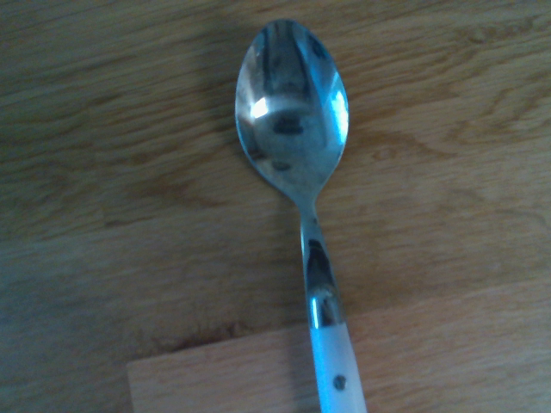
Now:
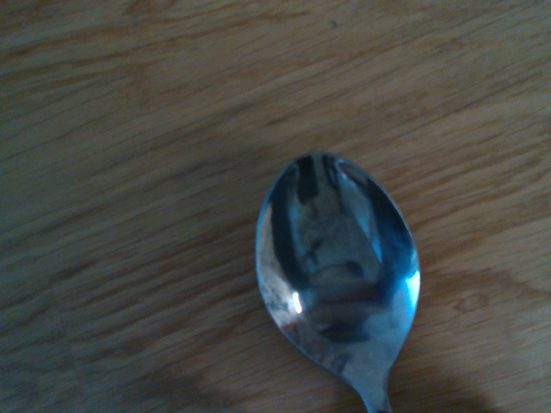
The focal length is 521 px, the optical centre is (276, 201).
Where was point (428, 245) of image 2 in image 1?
[359, 110]
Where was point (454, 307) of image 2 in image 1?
[372, 156]
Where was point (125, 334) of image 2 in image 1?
[136, 149]
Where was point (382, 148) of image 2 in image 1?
[336, 38]
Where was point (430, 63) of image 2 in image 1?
out of view
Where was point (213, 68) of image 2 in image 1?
out of view
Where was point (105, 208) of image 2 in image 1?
[131, 58]
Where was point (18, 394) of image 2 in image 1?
[54, 182]
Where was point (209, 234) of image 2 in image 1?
[204, 86]
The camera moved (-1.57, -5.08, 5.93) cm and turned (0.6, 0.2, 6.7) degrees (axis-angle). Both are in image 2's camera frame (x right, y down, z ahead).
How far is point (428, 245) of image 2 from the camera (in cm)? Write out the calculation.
Same point in image 1: (359, 110)
Lens distortion: small
Corrected for the turn = (359, 110) rotated by (-0.6, -0.2, -6.7) degrees = (346, 107)
Parallax in y = 107 − 245 = -138 px
Pixels from centre = 107 − 201 = -94 px
Depth = (focal length × move down − pixels from centre × move ahead) / parallax = (521 × (-5.08) − (-94) × 5.93) / (-138) = (-2646.68 − (-557.42)) / (-138) = -2089.26 / (-138) = 15.1 cm
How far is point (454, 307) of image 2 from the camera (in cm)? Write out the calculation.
Same point in image 1: (372, 156)
Lens distortion: small
Corrected for the turn = (372, 156) rotated by (-0.6, -0.2, -6.7) degrees = (364, 151)
Parallax in y = 151 − 307 = -156 px
Pixels from centre = 151 − 201 = -50 px
Depth = (focal length × move down − pixels from centre × move ahead) / parallax = (521 × (-5.08) − (-50) × 5.93) / (-156) = (-2646.68 − (-296.5)) / (-156) = -2350.18 / (-156) = 15.1 cm
